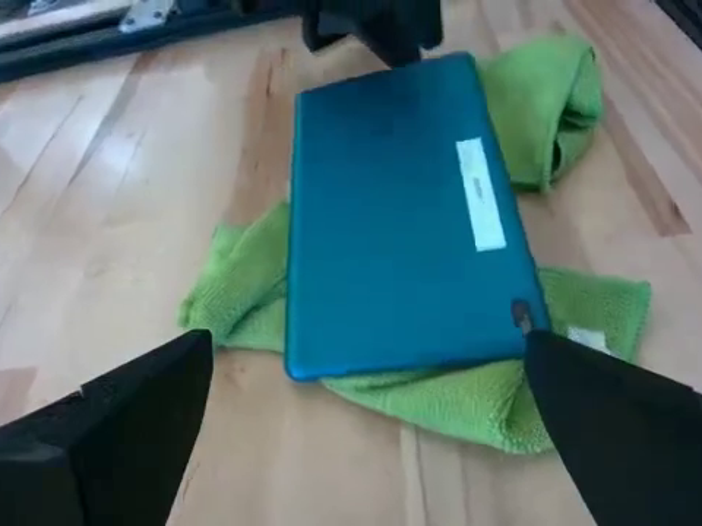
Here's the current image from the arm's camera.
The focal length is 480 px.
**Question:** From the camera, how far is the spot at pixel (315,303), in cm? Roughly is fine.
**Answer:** 21

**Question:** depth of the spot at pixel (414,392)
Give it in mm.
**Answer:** 179

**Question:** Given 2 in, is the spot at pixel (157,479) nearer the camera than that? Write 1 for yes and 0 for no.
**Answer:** 0

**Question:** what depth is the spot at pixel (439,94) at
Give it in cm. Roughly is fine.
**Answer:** 26

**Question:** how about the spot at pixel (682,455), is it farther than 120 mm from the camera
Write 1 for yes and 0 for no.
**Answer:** 0

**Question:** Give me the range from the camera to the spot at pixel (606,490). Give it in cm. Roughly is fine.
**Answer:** 8

